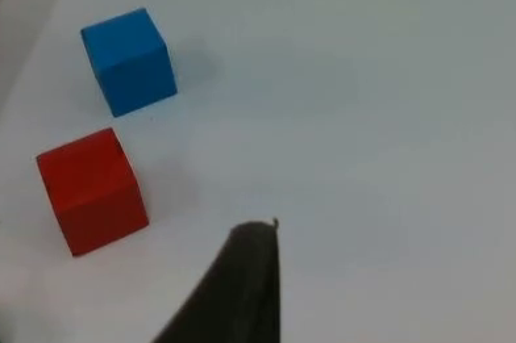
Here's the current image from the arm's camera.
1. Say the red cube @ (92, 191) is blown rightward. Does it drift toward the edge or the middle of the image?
The middle.
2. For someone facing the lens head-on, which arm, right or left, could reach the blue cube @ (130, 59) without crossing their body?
Right.
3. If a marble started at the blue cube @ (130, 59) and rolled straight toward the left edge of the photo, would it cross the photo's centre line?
No.
